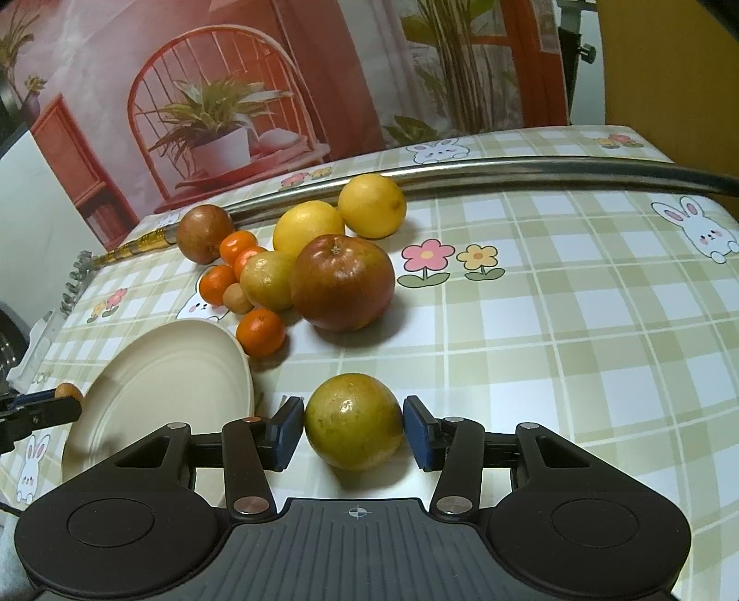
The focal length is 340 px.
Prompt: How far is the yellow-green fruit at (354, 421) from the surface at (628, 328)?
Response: approximately 17.5 cm

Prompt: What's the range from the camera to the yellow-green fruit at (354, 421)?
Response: approximately 12.7 cm

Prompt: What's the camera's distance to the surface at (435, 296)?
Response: approximately 23.0 cm

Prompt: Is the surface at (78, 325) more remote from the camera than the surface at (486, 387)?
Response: yes

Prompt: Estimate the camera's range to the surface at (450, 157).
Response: approximately 36.7 cm

